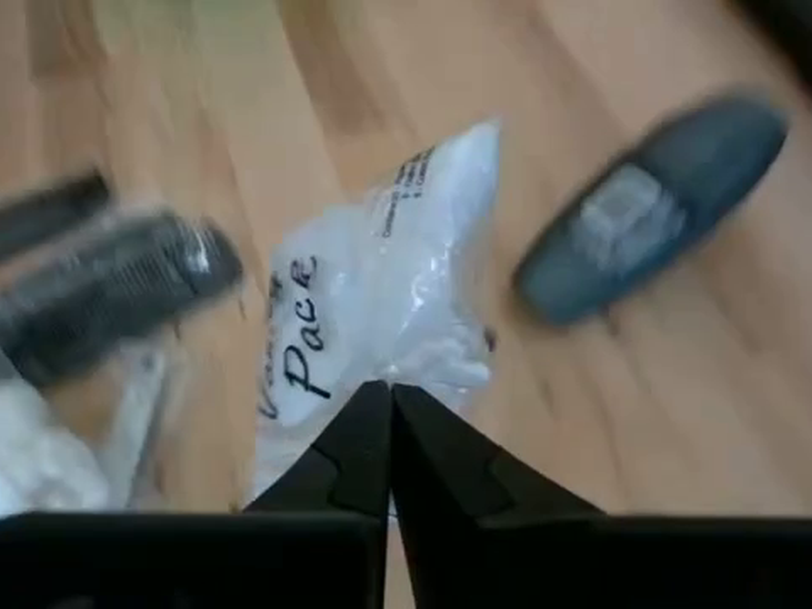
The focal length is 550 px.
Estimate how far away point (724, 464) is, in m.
0.189
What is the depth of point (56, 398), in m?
0.206
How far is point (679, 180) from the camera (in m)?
0.194
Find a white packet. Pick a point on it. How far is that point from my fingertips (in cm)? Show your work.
Where the fingertips would meet: pixel (391, 400), depth ~ 10.9 cm
White packet: pixel (373, 320), depth ~ 12.7 cm
Forward = object depth - fingertip depth = 12.7 - 10.9 = 1.8 cm
Right of the fingertips ~ -0.3 cm
Down from the fingertips ~ -1.5 cm
Straight-line distance = sqrt(forward**2 + right**2 + down**2) = sqrt(1.8**2 + (-0.3)**2 + (-1.5)**2) = 2.4 cm
